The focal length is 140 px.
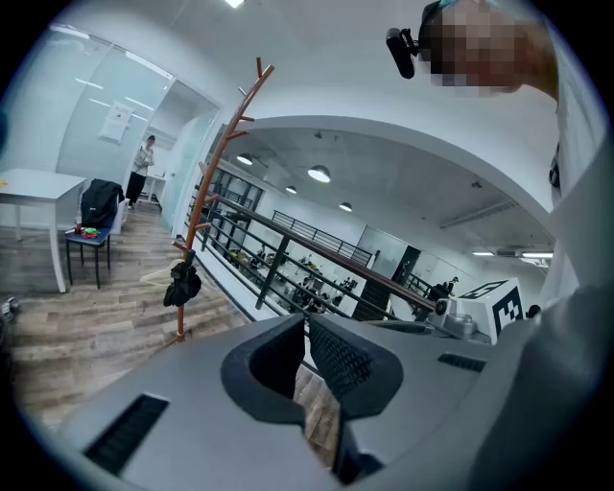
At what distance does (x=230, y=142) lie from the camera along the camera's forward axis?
3.951 meters

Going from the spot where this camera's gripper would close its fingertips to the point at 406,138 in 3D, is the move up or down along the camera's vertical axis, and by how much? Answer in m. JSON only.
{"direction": "up", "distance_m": 0.993}

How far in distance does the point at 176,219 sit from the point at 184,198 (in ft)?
1.239

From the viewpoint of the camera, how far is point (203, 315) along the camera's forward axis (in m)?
1.111

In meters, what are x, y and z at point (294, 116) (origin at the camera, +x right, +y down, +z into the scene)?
(-0.140, -1.433, 1.306)

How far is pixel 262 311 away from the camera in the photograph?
1.509 metres

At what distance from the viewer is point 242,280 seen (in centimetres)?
161.5

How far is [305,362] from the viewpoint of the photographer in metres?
1.060

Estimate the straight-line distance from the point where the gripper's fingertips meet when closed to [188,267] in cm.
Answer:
66.7

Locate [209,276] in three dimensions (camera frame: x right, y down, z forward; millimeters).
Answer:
(-1270, 422, 1675)

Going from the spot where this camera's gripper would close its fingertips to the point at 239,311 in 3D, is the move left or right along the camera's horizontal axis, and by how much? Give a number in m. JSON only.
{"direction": "left", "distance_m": 0.738}

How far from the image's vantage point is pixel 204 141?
1.754m

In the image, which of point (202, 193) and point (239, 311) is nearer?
point (202, 193)

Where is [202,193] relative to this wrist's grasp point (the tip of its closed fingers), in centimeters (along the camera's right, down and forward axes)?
(-42.6, -26.1, 38.6)

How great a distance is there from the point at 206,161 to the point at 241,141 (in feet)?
4.483

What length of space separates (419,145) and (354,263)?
3.991ft

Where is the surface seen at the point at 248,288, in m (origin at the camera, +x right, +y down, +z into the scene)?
(-0.667, 0.507, 1.579)

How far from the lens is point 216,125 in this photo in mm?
1750

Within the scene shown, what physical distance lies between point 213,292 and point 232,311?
1.143ft

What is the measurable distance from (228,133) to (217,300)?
155.5 centimetres

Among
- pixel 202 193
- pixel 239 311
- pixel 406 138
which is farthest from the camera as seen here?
pixel 239 311

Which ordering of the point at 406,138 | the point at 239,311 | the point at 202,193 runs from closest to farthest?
the point at 202,193
the point at 406,138
the point at 239,311

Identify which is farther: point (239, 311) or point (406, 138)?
point (239, 311)

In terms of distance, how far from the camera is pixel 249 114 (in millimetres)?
1609

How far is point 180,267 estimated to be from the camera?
1.665 feet

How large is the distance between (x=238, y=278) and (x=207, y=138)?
227.5 centimetres
